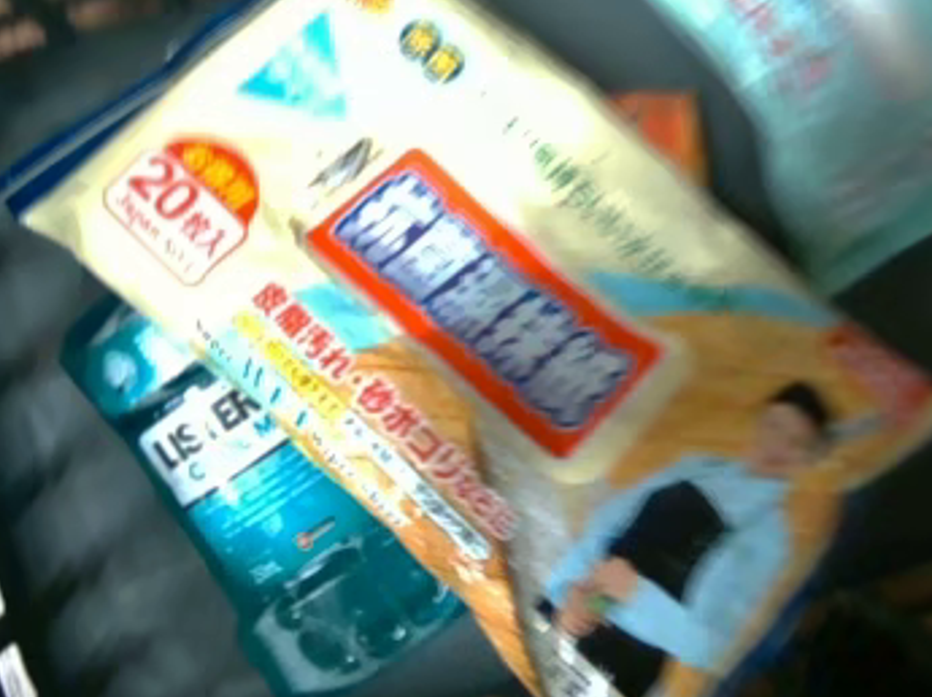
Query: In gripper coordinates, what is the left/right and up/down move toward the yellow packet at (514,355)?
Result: right: 3.1 cm; down: 2.4 cm
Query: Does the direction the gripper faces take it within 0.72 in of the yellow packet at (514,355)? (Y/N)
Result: N
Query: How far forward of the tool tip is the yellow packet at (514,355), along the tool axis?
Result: 11.1 cm
